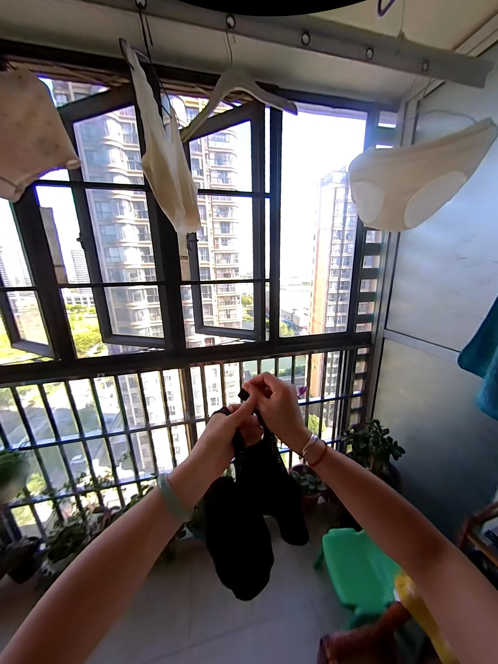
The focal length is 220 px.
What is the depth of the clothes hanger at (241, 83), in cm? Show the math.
Opposite edges: (247, 69), (183, 143)
Real size ~ 23.6 cm
Size in pixels = sqrt((247 - 183)**2 + (143 - 69)**2) = 98 px
Depth = focal length * real size / size in pixels = 220 * 23.6 / 98 = 53.0 cm
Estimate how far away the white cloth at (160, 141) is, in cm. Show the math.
Opposite edges: (126, 42), (181, 234)
Real size ~ 49.6 cm
Size in pixels = sqrt((181 - 126)**2 + (234 - 42)**2) = 200 px
Depth = focal length * real size / size in pixels = 220 * 49.6 / 200 = 54.6 cm
